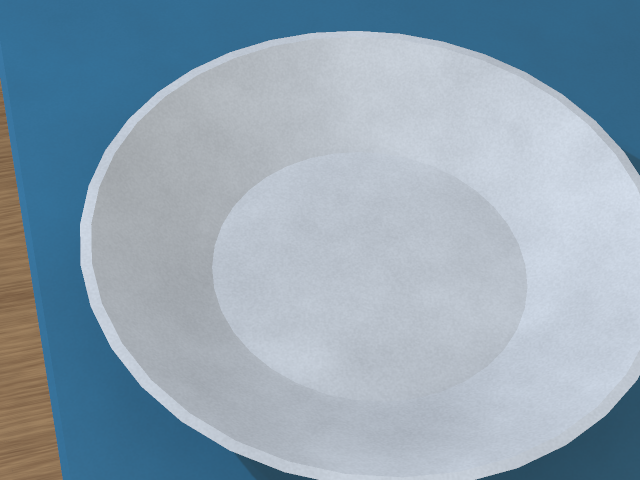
**How far is the plate located at 369,258 from where the picture was taken? A rough figure will do. Reply in plain English.**
0.34 metres.

**Please tell me the depth of the spot at pixel 364,123 as seen from the camera. A rough figure will do. Reply in plain English.**
Estimated at 0.37 metres.

**Judging from the image, how far is the plate located at 369,258 from the spot at pixel 527,194? A rough figure will do. Reply in plain English.**
About 0.05 metres, straight-line.

**Is the spot at pixel 613,317 nearer the camera than the spot at pixel 429,152, or is it the reverse? Reply in plain English.**
The closer one is the spot at pixel 613,317.

**how far away is the spot at pixel 613,317 from the spot at pixel 392,337
A rough figure will do. Reply in plain English.**
The distance is about 0.06 metres.

**depth of the spot at pixel 527,194
A rough figure will do. Reply in plain English.**
Around 0.36 metres.

**What distance is the spot at pixel 392,337 from the camera at? A rough figure will do. Reply in plain English.**
I'd say 0.32 metres.

